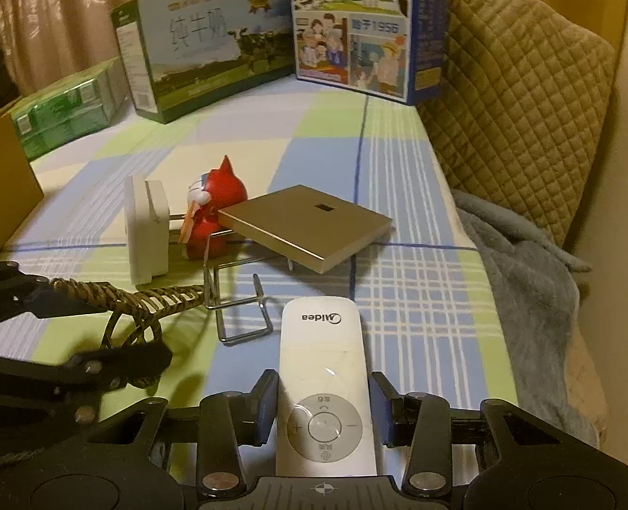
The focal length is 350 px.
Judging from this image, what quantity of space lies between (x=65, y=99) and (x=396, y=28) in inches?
20.42

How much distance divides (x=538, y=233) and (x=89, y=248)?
715mm

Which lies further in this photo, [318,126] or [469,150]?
[469,150]

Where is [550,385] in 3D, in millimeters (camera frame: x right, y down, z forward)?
(367, 191, 428)

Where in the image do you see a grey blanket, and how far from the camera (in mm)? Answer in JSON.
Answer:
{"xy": [523, 289], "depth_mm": 500}

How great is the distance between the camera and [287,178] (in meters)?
0.32

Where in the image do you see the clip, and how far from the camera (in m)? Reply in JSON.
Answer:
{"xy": [135, 299], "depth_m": 0.164}

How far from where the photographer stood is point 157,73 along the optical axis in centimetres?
41.5

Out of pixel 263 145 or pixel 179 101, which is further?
pixel 179 101

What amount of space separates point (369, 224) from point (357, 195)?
6.1 centimetres

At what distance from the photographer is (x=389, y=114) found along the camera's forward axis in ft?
1.40

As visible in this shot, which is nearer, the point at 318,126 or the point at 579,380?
the point at 318,126

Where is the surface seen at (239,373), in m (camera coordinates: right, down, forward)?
(-0.041, 0.063, 0.179)

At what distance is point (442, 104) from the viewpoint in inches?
20.48

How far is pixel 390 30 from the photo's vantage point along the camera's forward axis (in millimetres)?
394

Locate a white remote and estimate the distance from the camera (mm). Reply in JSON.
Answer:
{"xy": [325, 370], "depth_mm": 140}

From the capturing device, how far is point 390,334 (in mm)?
190

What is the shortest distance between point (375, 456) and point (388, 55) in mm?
469

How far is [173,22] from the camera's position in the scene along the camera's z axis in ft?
1.27

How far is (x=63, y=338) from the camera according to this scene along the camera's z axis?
0.20 m
